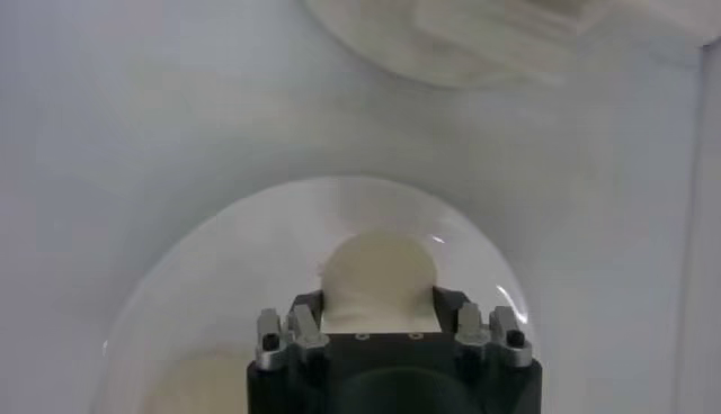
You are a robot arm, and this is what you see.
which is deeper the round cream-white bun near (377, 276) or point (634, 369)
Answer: My answer is point (634, 369).
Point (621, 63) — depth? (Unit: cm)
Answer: Somewhere near 35.0 centimeters.
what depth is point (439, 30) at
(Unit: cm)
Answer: 29.6 centimeters, roughly.
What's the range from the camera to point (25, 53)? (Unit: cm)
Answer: 22.6 centimeters or so.
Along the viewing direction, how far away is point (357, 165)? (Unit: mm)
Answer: Around 282 millimeters.
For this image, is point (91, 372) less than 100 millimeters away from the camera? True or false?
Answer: false
